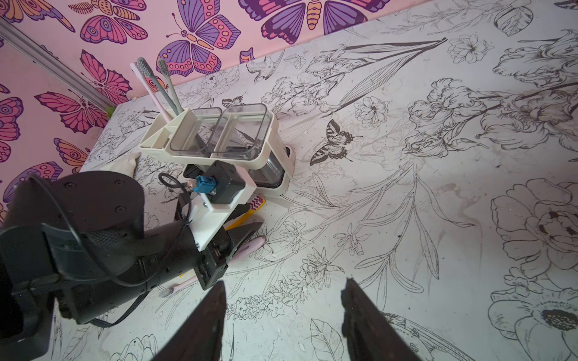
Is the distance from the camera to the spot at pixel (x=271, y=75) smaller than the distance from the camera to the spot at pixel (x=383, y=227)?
Nope
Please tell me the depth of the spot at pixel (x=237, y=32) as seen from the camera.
20.8 inches
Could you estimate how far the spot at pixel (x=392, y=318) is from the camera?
8.6 inches
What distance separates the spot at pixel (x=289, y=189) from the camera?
13.0 inches
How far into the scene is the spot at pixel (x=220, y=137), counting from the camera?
11.1 inches
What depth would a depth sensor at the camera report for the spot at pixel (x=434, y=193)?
10.1 inches
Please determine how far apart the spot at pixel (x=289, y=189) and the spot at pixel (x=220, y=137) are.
5.1 inches
